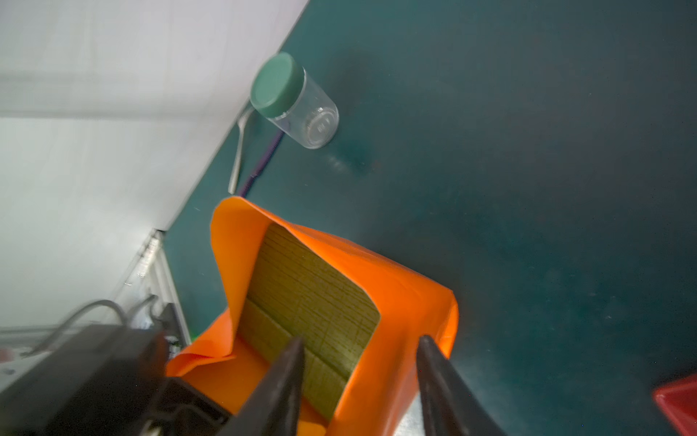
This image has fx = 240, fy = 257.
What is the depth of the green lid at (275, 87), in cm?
30.1
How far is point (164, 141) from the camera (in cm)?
54.1
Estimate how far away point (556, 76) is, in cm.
26.5
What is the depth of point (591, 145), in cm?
23.3
